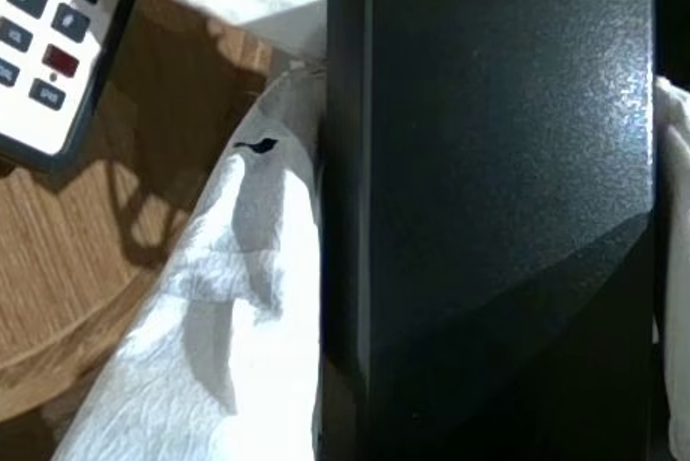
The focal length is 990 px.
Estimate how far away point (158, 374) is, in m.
0.075
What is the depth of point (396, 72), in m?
0.096
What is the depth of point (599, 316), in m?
0.097
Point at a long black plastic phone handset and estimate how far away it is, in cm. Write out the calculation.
Location: (488, 48)
Endpoints: (326, 132), (650, 113)
Span in pixels = √((650 - 326)² + (132 - 113)²) = 325 px
Real span ≈ 3.3 cm
Distance = focal length · real span / span in pixels = 990 · 3.3 / 325 = 10.1 cm
